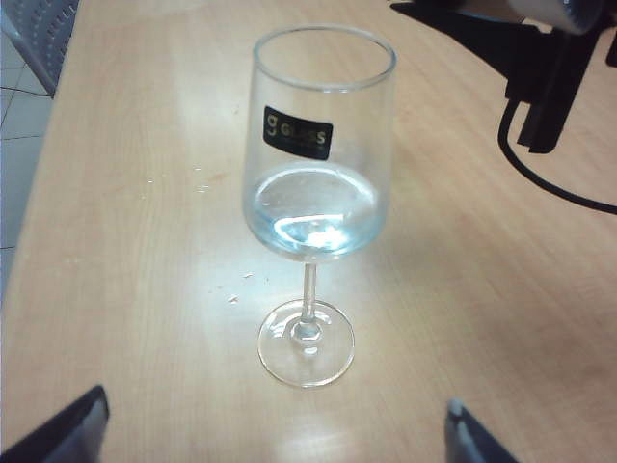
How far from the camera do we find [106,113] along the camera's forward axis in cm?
54.0

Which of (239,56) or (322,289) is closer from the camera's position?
(322,289)

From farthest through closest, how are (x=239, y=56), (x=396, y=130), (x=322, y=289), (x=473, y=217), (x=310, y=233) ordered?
(x=239, y=56), (x=396, y=130), (x=473, y=217), (x=322, y=289), (x=310, y=233)

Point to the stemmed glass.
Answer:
(314, 193)

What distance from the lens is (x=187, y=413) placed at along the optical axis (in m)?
0.290

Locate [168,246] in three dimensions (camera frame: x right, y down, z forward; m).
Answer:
(-0.133, 0.012, 0.391)

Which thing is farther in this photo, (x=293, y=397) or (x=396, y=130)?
(x=396, y=130)

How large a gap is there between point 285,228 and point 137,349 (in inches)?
7.37

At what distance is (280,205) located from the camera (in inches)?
7.73

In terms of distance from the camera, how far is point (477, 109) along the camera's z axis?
588 millimetres

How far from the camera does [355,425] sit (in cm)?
28.9

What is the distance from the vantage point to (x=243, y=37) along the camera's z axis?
71.7cm

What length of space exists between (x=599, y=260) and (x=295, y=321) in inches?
11.29

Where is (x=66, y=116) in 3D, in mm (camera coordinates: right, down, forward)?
(-302, -140, 530)

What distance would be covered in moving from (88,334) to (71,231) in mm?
117

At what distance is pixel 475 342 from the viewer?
33.7 centimetres

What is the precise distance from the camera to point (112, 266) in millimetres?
372

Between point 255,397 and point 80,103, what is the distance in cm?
45.2
